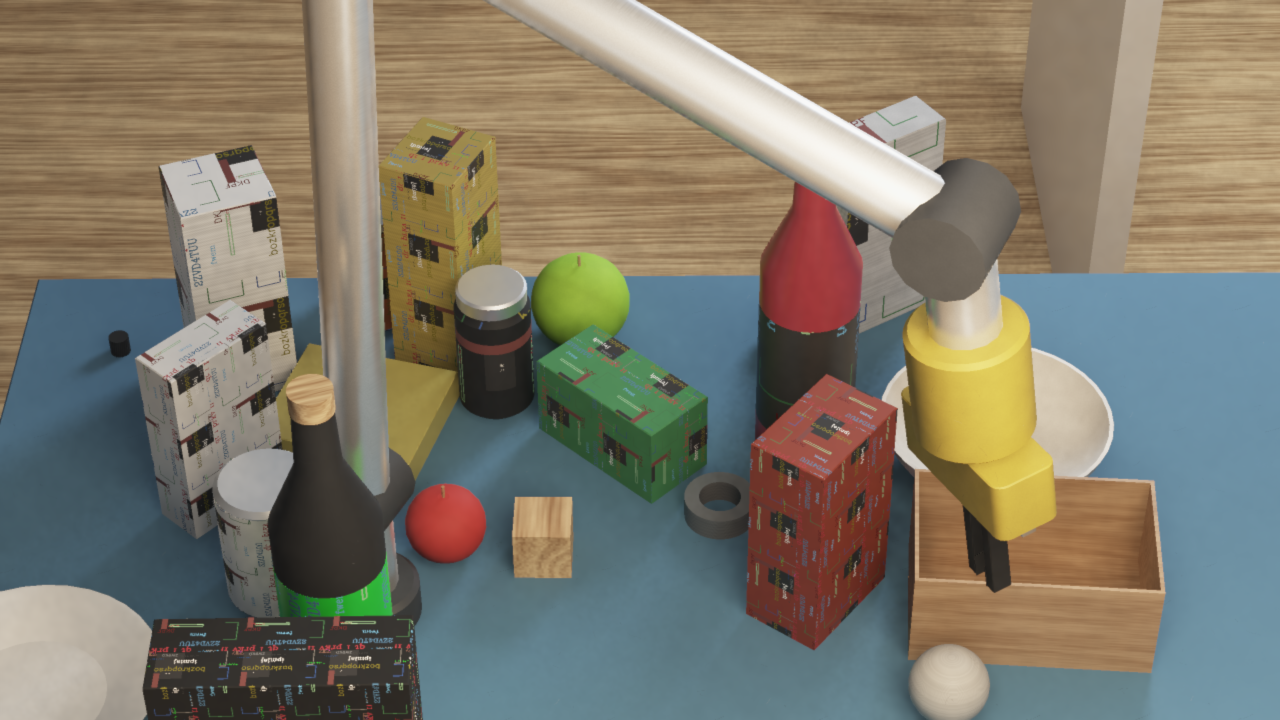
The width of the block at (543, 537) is 0.04 m.
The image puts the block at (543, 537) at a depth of 1.93 m.
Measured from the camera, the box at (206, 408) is 1.93 m away.
